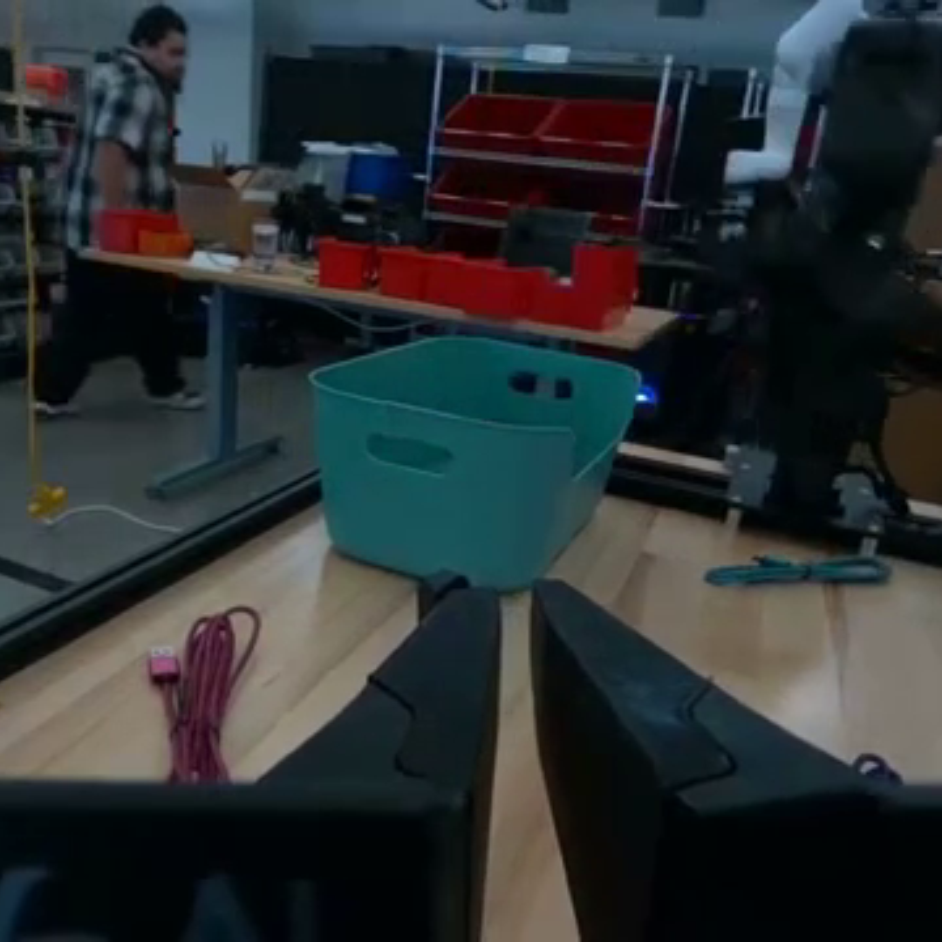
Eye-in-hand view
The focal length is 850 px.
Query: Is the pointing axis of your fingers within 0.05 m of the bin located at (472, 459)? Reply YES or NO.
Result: NO
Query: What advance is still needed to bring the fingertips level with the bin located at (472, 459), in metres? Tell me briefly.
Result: 0.386 m along the approach axis.
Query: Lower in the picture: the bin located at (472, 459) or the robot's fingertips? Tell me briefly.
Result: The robot's fingertips are lower in the picture.
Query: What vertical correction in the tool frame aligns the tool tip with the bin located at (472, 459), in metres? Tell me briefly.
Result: You'd move 0.107 m down.
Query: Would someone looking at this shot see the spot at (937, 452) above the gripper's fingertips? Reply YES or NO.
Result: YES.
